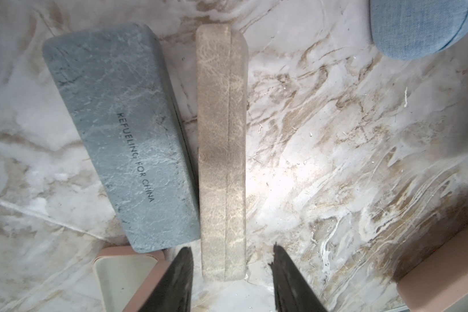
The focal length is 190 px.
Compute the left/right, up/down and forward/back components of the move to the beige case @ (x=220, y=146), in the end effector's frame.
Left: 0.3 inches, then up: 1.5 inches, then forward: 1.4 inches
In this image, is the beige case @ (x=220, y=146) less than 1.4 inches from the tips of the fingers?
No
